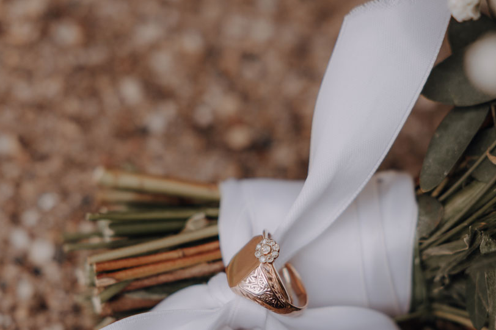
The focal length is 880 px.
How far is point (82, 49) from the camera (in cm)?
29.5
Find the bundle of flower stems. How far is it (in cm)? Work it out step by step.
Location: (146, 240)
Edges: (87, 293), (211, 184)
Span in pixels = √((211 - 87)² + (293 - 184)²) = 165 px
Actual span ≈ 4.7 cm
Depth = focal length × actual span / span in pixels = 880 × 4.7 / 165 = 25.1 cm
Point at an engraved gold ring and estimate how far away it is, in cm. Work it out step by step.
Location: (266, 277)
Edges: (239, 251), (300, 310)
Span in pixels = √((300 - 239)² + (310 - 251)²) = 85 px
Actual span ≈ 2.1 cm
Depth = focal length × actual span / span in pixels = 880 × 2.1 / 85 = 21.7 cm
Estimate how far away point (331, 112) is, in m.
0.225
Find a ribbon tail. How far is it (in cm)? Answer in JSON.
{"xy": [363, 105], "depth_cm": 22.1}
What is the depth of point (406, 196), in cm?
23.7
